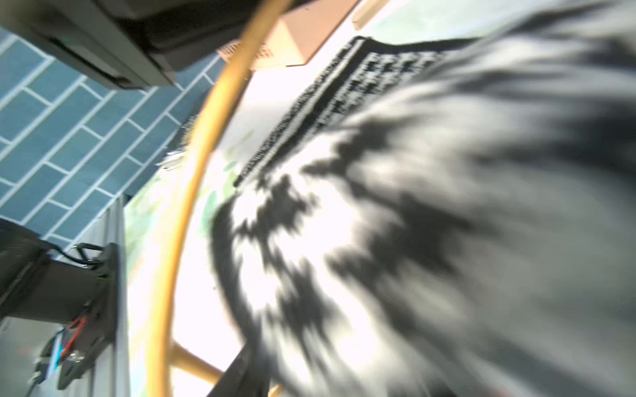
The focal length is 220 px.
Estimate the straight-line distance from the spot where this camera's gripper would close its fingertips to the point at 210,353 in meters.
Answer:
0.123

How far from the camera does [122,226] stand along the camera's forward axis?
1.351 ft

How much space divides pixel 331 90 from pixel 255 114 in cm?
17.6

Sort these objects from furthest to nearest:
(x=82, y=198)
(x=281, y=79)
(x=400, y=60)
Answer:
1. (x=82, y=198)
2. (x=281, y=79)
3. (x=400, y=60)

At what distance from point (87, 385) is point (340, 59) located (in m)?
0.422

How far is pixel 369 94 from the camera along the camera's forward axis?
0.192 metres

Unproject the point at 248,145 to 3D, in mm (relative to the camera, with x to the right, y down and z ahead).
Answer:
(-101, -79, 312)

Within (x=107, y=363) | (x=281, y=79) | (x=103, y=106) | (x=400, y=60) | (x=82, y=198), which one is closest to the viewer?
(x=400, y=60)

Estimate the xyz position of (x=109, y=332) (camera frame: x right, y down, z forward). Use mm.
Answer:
(-236, 131, 249)

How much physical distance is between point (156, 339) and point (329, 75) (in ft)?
0.810

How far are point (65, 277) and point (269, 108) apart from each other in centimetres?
33.2

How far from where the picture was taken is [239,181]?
0.843 feet

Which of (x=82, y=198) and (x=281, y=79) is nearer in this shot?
(x=281, y=79)

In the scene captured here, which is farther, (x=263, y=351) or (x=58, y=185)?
(x=58, y=185)

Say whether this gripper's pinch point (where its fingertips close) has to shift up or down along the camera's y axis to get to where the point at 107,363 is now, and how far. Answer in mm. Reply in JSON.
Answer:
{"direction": "down", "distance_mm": 104}

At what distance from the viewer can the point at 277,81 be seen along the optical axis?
385 mm

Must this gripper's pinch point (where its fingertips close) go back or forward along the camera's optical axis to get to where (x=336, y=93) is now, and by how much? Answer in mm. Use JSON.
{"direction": "forward", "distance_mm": 123}

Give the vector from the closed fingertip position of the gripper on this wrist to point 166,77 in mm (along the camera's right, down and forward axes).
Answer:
(-62, -98, -7)

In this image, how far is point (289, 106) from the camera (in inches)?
12.26

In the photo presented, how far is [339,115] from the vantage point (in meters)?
0.199

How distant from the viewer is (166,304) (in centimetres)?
7.9

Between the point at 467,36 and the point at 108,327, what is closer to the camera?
the point at 467,36

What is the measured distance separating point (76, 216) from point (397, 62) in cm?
68.8

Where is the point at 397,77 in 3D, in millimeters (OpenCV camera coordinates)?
(63, -99, 184)

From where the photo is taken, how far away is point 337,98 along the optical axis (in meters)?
0.212

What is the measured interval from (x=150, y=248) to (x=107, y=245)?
0.436 feet

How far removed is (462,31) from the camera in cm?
21.0
